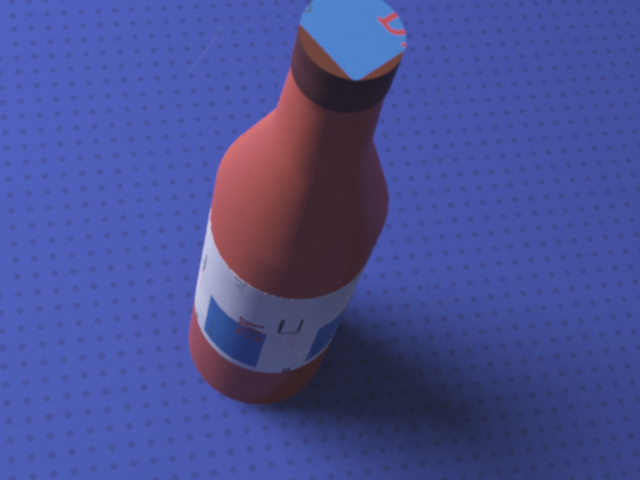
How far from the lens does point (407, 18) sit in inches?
25.09

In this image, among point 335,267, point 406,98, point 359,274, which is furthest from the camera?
point 406,98

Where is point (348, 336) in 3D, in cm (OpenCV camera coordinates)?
(1.3, 4.3, 55.5)

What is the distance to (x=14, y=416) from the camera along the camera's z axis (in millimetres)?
515

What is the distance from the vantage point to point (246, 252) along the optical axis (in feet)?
1.356

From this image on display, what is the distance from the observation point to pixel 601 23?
65.7cm

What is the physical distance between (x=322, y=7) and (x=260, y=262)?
0.101 m

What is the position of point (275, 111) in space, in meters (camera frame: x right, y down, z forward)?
(-0.014, -0.040, 0.384)

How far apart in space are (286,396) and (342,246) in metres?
0.144

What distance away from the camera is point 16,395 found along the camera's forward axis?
0.519m

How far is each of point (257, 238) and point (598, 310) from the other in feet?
0.764

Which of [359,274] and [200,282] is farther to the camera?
[200,282]

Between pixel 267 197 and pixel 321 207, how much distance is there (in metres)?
0.018

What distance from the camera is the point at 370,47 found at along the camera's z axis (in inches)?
13.43

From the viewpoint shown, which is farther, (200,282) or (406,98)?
(406,98)

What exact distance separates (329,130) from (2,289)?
0.764 ft

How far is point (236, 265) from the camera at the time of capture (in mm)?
427

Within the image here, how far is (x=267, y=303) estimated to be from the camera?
43.8 cm

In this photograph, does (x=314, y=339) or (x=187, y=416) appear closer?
(x=314, y=339)

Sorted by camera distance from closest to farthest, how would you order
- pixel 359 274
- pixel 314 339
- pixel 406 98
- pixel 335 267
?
pixel 335 267 → pixel 359 274 → pixel 314 339 → pixel 406 98

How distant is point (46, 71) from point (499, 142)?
22.2 cm

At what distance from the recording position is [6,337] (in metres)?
0.529

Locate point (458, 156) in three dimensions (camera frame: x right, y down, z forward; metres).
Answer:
(0.068, -0.041, 0.606)
